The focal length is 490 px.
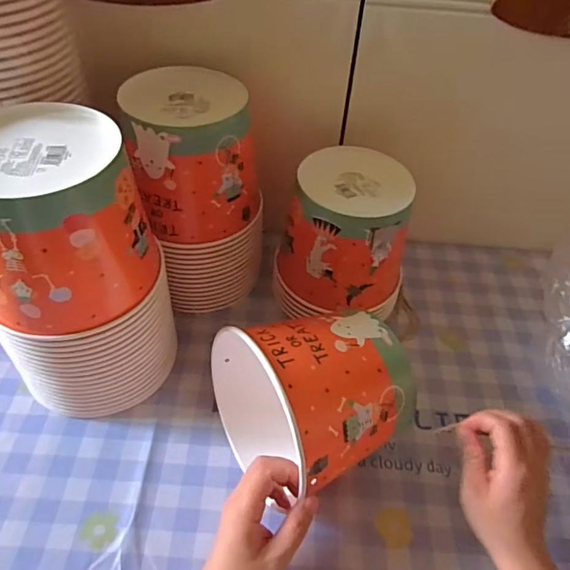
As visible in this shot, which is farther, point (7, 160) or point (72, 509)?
point (72, 509)

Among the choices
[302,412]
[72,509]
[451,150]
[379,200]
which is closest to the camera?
[302,412]

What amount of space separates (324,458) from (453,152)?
2.161 feet

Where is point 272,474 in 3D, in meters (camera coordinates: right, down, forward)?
(-0.010, 0.144, 0.369)

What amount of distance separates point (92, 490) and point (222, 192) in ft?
1.038

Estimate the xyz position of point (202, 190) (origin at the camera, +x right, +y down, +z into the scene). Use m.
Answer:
(-0.084, -0.096, 0.495)

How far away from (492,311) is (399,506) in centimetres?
30.1

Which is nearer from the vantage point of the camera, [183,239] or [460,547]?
[460,547]

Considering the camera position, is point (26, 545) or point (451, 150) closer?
point (26, 545)

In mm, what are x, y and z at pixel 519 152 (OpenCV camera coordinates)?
(378, -213, 782)

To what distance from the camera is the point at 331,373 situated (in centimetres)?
39.2

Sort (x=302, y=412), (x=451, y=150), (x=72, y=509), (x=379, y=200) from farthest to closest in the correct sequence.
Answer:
(x=451, y=150) → (x=379, y=200) → (x=72, y=509) → (x=302, y=412)

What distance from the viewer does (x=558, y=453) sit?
511 millimetres

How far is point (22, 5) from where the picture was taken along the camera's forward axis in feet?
1.316

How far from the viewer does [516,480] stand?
36.6cm

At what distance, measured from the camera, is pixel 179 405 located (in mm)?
523

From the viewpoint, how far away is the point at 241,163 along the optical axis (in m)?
0.509

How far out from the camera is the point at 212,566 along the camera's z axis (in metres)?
0.360

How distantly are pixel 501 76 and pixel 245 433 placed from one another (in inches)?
26.95

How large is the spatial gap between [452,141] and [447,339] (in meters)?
0.412

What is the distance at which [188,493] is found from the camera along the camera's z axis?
0.461 metres

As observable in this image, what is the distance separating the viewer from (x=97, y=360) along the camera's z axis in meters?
0.449

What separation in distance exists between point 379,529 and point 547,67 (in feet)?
2.258
